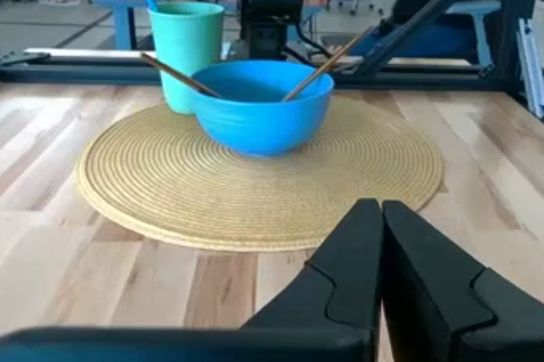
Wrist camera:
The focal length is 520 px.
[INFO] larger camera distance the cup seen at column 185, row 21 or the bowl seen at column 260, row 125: the cup
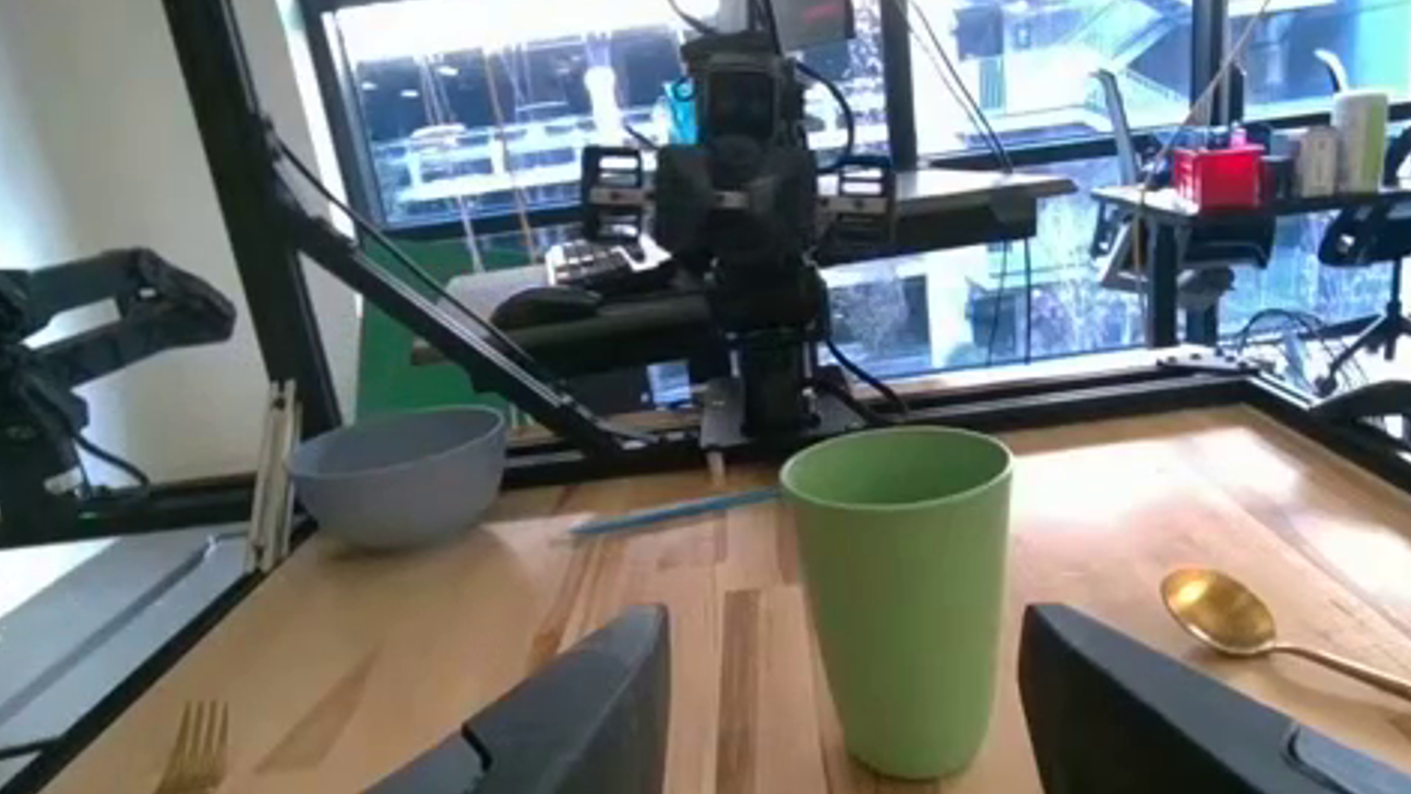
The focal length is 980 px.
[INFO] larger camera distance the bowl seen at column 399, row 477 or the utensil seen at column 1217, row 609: the bowl
